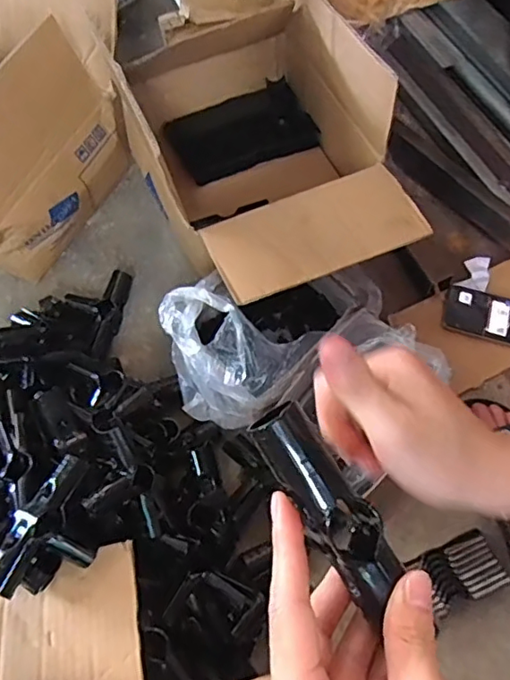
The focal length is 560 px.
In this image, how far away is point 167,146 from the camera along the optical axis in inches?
36.50

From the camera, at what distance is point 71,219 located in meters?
0.873

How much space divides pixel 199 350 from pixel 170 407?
0.320 ft

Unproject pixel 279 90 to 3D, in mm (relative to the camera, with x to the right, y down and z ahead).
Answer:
(43, -434, 965)

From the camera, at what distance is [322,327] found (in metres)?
0.815

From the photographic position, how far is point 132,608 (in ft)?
1.792

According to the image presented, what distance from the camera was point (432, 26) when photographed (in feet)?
3.231

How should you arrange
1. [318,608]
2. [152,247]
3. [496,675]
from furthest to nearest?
[152,247] → [496,675] → [318,608]

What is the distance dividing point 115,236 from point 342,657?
75.1 cm

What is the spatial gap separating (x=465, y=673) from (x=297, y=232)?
53.3 cm

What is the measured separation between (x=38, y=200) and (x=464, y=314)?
0.627 m

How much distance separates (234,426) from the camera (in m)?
0.704

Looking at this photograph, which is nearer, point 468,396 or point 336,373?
point 336,373

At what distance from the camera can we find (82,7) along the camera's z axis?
2.573 ft

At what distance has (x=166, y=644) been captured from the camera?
0.553m

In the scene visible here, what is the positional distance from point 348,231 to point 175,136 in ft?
1.347

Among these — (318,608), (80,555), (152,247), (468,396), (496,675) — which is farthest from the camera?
(152,247)

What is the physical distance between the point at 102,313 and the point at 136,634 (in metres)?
0.431

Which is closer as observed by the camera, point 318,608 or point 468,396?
point 318,608

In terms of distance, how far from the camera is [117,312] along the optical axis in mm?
823

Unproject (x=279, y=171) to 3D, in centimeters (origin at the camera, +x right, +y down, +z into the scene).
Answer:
(4.1, -27.8, 91.7)

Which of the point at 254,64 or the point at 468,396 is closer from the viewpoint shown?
the point at 468,396

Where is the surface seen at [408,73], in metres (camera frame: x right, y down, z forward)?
(0.274, -0.476, 0.985)
